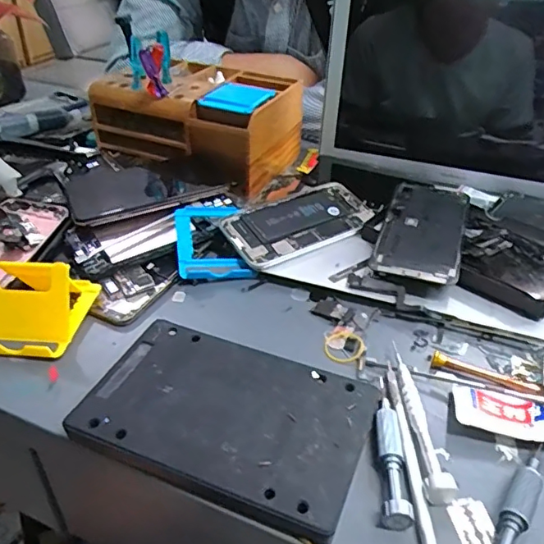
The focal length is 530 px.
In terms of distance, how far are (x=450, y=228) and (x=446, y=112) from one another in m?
0.794

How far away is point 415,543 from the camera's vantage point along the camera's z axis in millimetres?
293

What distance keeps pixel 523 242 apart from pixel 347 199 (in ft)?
0.571

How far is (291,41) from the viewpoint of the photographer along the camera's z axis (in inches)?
30.68

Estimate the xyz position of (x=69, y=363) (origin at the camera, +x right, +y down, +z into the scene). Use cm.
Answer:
(-15.0, 6.8, 39.6)

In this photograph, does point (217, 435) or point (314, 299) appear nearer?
point (217, 435)

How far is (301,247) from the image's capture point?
487 millimetres

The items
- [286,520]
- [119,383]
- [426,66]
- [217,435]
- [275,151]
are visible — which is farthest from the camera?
[426,66]

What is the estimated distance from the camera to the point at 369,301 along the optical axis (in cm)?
44.5

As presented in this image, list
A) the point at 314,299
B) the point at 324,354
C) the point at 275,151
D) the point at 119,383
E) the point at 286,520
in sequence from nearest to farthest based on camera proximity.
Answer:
the point at 286,520
the point at 119,383
the point at 324,354
the point at 314,299
the point at 275,151

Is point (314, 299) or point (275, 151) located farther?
point (275, 151)

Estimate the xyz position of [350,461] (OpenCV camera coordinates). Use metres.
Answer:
(0.047, 0.114, 0.320)

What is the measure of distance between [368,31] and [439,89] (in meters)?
0.205

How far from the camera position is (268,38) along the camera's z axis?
78.4 centimetres

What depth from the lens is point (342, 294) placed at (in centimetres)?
45.4

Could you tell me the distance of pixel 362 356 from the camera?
40.2 centimetres

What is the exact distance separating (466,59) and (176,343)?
1.041 meters

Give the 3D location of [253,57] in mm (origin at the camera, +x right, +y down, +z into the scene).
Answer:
(-28, -314, 770)

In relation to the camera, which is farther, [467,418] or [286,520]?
[467,418]

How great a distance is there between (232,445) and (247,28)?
0.691 m

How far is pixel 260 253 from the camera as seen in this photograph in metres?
0.477

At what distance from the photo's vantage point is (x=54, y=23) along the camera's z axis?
6.029 feet
